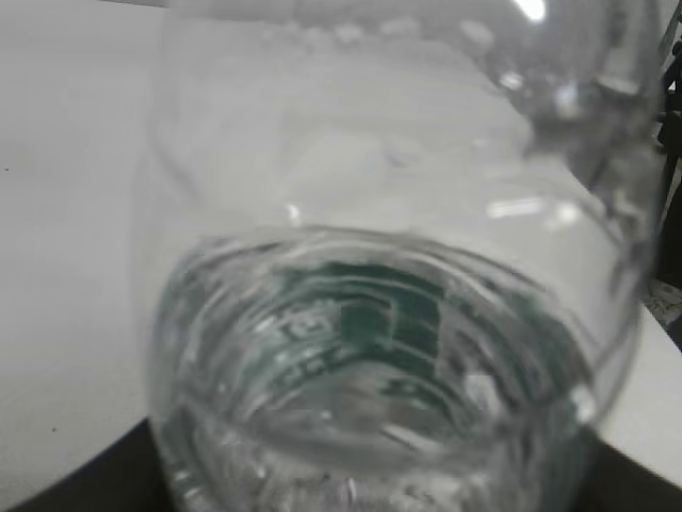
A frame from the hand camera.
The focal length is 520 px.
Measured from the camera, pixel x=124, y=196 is 27.8 cm away.
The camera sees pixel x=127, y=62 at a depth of 42.4 cm.
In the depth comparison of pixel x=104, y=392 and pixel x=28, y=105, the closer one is pixel x=104, y=392.
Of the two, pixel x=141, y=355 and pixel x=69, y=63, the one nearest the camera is pixel x=141, y=355.
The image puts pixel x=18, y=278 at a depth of 21.2 cm.
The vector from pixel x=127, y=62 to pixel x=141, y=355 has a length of 31.2 cm.
